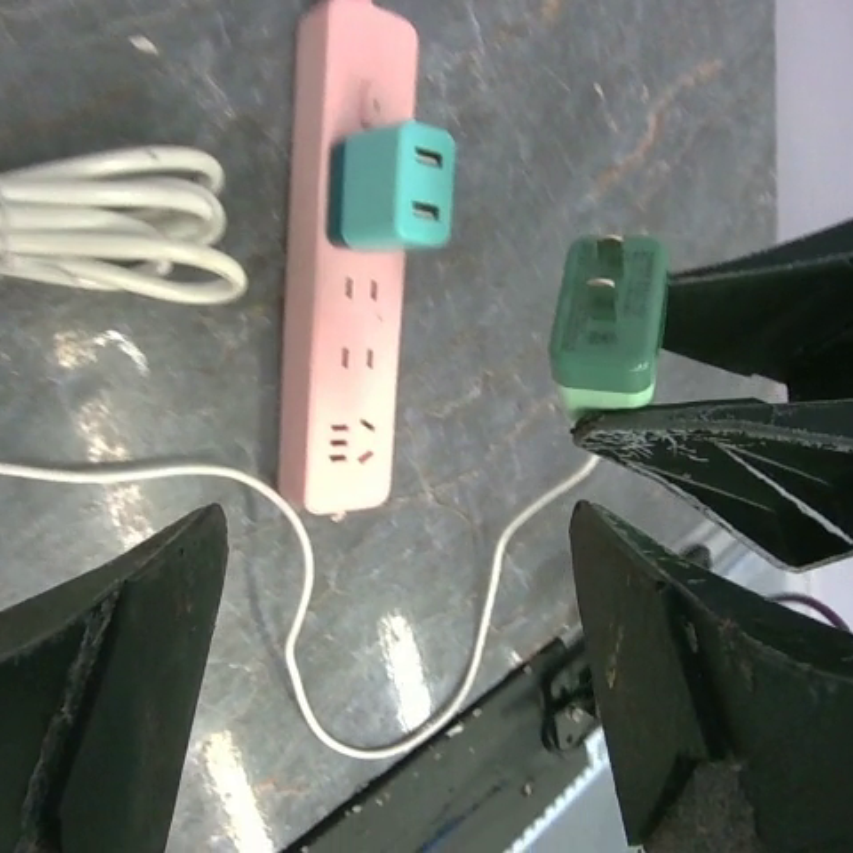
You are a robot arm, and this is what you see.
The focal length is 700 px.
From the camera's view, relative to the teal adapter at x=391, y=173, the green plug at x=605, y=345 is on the right.
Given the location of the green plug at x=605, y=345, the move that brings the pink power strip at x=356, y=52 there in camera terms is 7 cm to the right, 12 cm down and 9 cm back.
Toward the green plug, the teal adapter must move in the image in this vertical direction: down.
